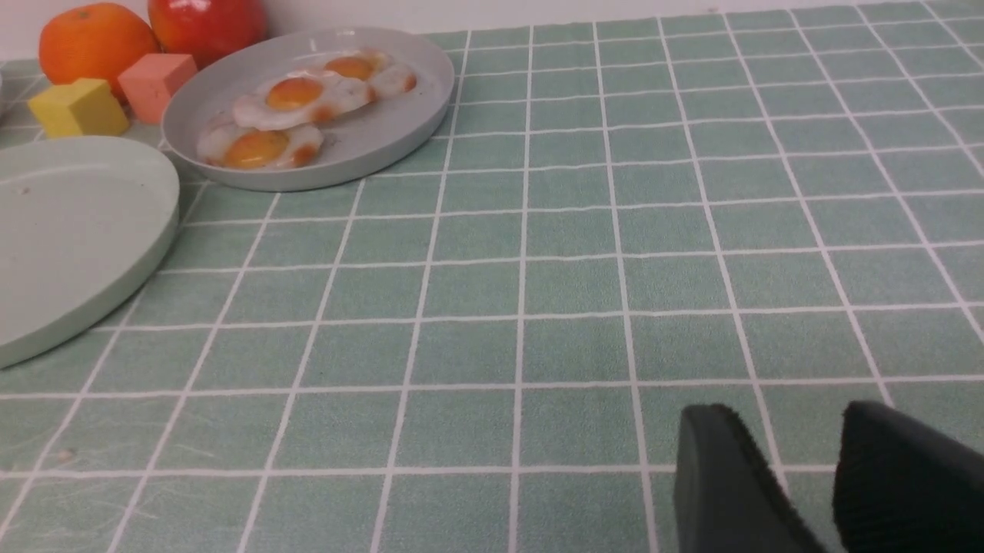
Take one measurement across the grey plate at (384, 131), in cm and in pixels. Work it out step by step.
True size ~ 18.8 cm
Edge pixels: (165, 137), (453, 83)
Size in pixels = sqrt((453 - 165)**2 + (137 - 83)**2) = 293 px
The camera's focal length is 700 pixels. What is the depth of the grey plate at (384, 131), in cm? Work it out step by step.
Distance from the camera = focal length * true size / size in pixels = 700 * 18.8 / 293 = 44.9 cm
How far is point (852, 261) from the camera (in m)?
0.328
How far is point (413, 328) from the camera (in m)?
0.328
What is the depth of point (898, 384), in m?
0.276
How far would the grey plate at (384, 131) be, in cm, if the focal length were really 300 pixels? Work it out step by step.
Distance from the camera = focal length * true size / size in pixels = 300 * 18.8 / 293 = 19.2 cm
